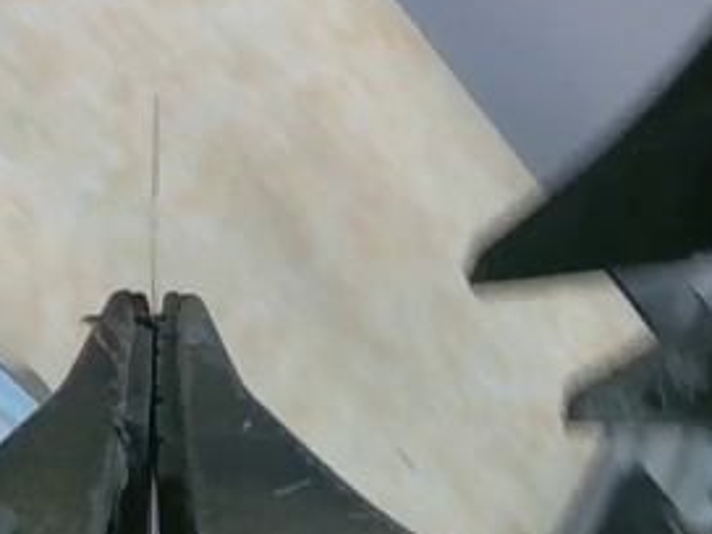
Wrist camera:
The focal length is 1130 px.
**what depth is point 433,414 at
[cm] Number only.**
57.2

**what depth is point 537,19 at
[cm] Number only.**
79.3

**what depth is point 140,100 at
[cm] Number only.**
52.3

**what depth is point 401,310 at
[cm] Number only.**
59.3

**what depth is point 328,425 at
[cm] Number only.**
51.3

**what depth is point 213,480 at
[cm] Number only.**
9.0

**Camera distance of point 87,278, in cm? Number only.**
44.9

**How far does point 140,100 sit from point 537,19, in cm? Number only.**
36.2

